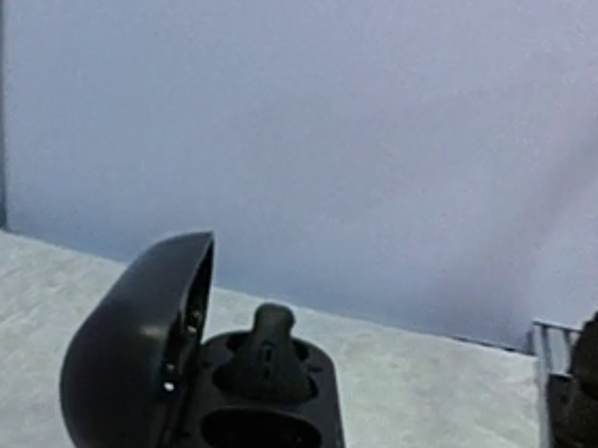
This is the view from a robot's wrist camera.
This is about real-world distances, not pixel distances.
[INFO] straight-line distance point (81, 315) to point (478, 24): 52.6 cm
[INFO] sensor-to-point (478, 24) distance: 72.9 cm
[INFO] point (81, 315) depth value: 74.7 cm
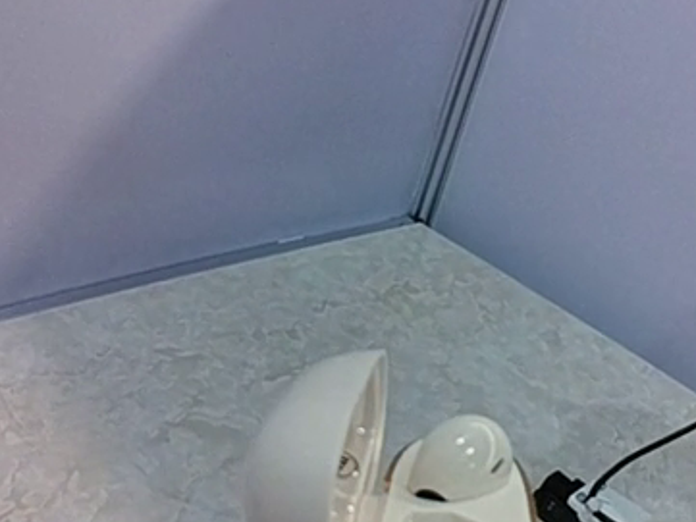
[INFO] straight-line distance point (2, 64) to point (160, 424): 33.2 cm
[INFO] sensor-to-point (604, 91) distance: 83.9 cm
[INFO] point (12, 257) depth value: 59.2 cm
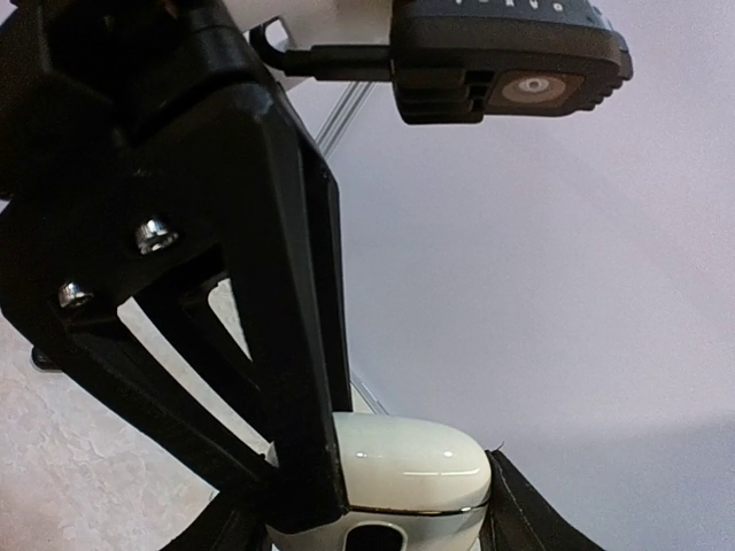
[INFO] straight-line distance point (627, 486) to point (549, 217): 41.3 cm
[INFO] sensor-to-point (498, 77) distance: 7.4 cm
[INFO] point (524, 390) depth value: 52.9 cm
